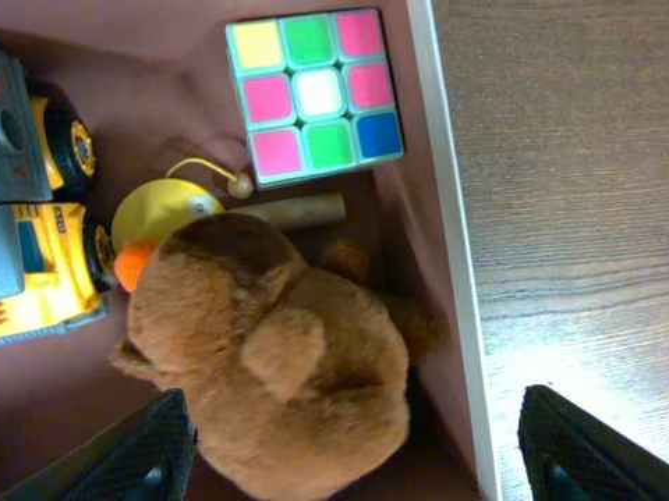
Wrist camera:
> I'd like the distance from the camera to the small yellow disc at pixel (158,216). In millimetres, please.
202 mm
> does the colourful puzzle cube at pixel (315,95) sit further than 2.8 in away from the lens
yes
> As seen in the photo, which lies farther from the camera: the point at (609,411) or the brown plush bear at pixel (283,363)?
the point at (609,411)
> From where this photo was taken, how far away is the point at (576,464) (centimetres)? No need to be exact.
7 cm
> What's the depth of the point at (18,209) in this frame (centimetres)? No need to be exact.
16 cm
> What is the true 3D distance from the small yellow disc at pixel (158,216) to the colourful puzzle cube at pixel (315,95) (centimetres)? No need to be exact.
9 cm
